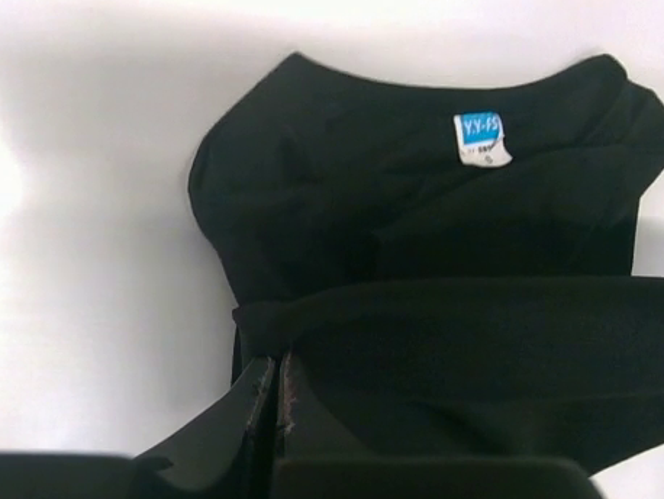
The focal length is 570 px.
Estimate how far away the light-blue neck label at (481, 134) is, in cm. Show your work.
True size: about 2.5 cm
Edge pixels: (478, 113), (486, 167)
Apparent size = sqrt((486 - 478)^2 + (167 - 113)^2) = 55 px
Depth = focal length * true size / apparent size = 570 * 2.5 / 55 = 25.9 cm
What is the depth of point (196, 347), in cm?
23.5
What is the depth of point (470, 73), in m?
0.256
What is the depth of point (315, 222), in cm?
23.5
